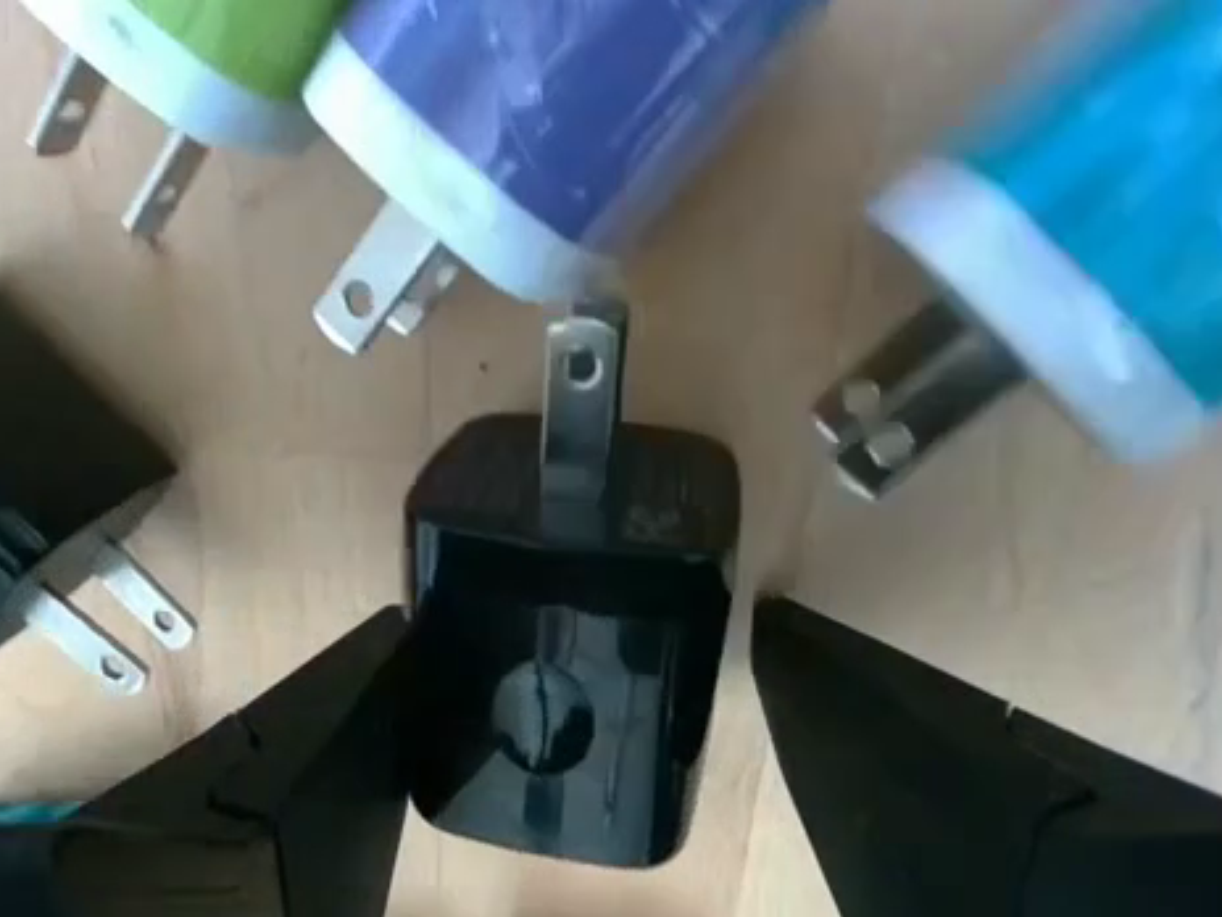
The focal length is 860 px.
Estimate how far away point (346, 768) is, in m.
0.073
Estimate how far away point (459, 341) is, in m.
0.113
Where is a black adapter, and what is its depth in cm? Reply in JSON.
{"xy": [575, 641], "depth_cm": 8.7}
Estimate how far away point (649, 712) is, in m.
0.089
